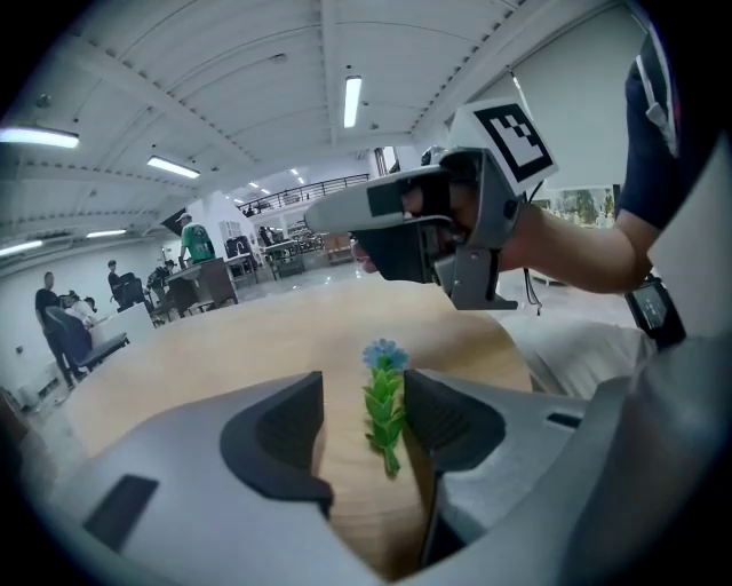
closer to camera: the point at column 238, row 370 or the point at column 350, row 266?
Answer:
the point at column 238, row 370
what depth is the point at column 244, row 306 at
Round it. Say it as you would aloud.
Answer:
forty-six centimetres
By how much does the camera's distance to the point at column 434, row 324 exceed its distance to the point at column 388, row 272? Round it. Say it as you would aloud.
Answer:
five centimetres
